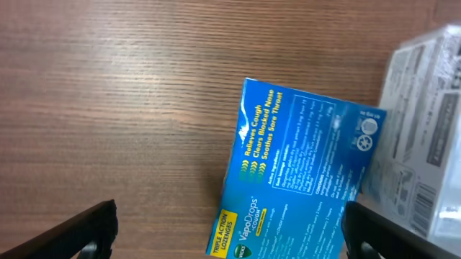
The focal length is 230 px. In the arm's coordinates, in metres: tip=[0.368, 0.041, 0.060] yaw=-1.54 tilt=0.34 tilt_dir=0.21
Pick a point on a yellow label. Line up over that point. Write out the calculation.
Yellow label: pixel (227, 216)
Where the gripper would land: (233, 180)
Error right in the picture ≈ -0.003 m
Error up in the picture ≈ -0.023 m
Picture right, in the arm's axes = (cos(yaw), sin(yaw)) = (cos(-1.54), sin(-1.54)) = (0.031, -1.000)
Picture up, in the arm's axes = (-sin(yaw), cos(yaw)) = (1.000, 0.031)
Move = error right × picture right + error up × picture up = -0.003 × (0.031, -1.000) + (-0.023) × (1.000, 0.031) = (-0.023, 0.002) m
Goal = tip + move = (0.368, 0.041) + (-0.023, 0.002) = (0.345, 0.043) m
Length of the move = √((-0.023)² + 0.002²) = 0.023 m
Lined up before moving (within 0.02 m)? 0.023 ≥ 0.02, so no
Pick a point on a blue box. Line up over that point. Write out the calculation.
Blue box: pixel (307, 133)
Where the gripper would land: (233, 180)
Error right in the picture ≈ 0.041 m
Error up in the picture ≈ 0.028 m
Picture right, in the arm's axes = (cos(yaw), sin(yaw)) = (cos(-1.54), sin(-1.54)) = (0.031, -1.000)
Picture up, in the arm's axes = (-sin(yaw), cos(yaw)) = (1.000, 0.031)
Move = error right × picture right + error up × picture up = 0.041 × (0.031, -1.000) + 0.028 × (1.000, 0.031) = (0.029, -0.040) m
Goal = tip + move = (0.368, 0.041) + (0.029, -0.040) = (0.397, 0.001) m
Length of the move = √(0.029² + (-0.040)²) = 0.049 m
Lined up before moving (within 0.02 m)? 0.049 ≥ 0.02, so no
